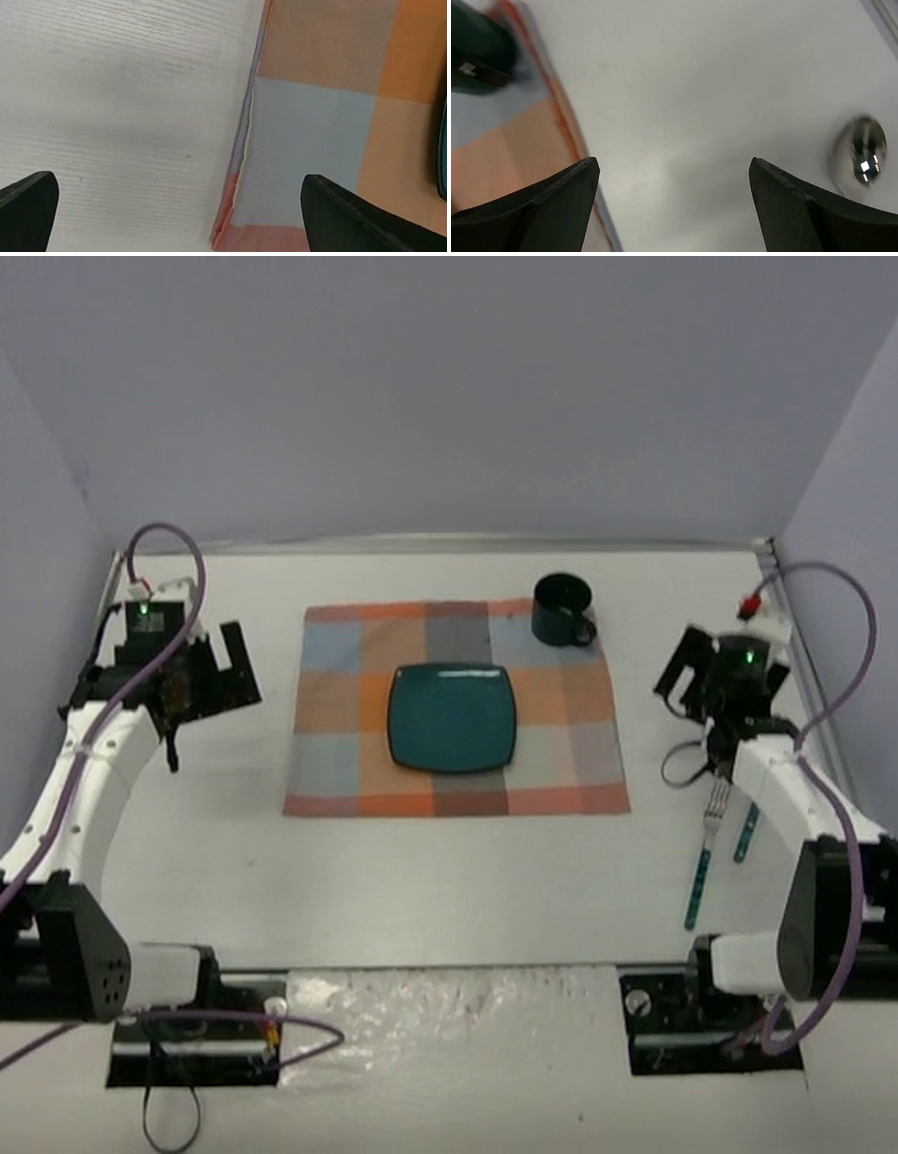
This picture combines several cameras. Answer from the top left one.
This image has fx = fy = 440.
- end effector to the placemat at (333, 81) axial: 0.14m.
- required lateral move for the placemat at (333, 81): Right.
